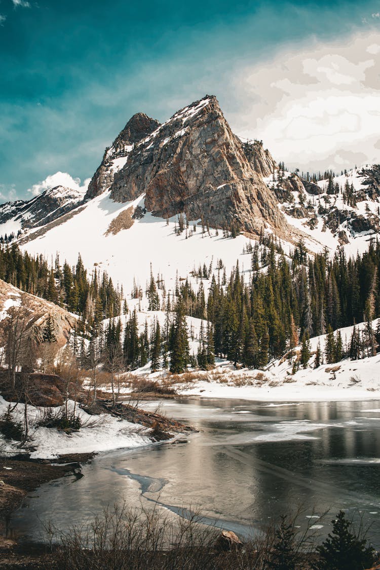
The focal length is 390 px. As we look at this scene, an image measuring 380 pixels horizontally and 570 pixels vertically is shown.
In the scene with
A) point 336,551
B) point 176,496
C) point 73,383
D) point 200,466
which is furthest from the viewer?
point 73,383

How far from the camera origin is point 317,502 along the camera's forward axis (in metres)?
12.6

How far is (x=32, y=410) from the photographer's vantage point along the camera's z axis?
23.8 m

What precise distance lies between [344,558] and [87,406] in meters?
23.9

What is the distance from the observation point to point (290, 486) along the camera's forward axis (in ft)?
47.6

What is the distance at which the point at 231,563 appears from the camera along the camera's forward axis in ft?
21.0

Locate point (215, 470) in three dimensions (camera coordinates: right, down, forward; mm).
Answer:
(1149, 8351, 17328)

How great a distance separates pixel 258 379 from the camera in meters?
71.5

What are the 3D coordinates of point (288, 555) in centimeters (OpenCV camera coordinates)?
(158, 434, 620)

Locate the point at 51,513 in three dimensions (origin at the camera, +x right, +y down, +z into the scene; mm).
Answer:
(-4191, 6920, 11711)

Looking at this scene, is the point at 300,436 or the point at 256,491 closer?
the point at 256,491

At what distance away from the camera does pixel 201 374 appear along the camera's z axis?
259 feet

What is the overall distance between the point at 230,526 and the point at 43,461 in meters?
12.6

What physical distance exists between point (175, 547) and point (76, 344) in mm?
71129

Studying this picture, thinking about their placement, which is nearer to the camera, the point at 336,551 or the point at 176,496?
the point at 336,551

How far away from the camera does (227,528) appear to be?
34.4 feet

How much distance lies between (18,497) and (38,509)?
5.55ft

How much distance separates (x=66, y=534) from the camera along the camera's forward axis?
9703 mm

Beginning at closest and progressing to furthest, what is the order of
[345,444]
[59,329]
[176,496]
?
[176,496] < [345,444] < [59,329]

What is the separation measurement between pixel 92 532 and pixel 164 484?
5.57m

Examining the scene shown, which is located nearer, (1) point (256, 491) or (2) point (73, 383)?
(1) point (256, 491)

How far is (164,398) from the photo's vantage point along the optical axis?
6009 centimetres

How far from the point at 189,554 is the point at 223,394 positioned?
58.5 m
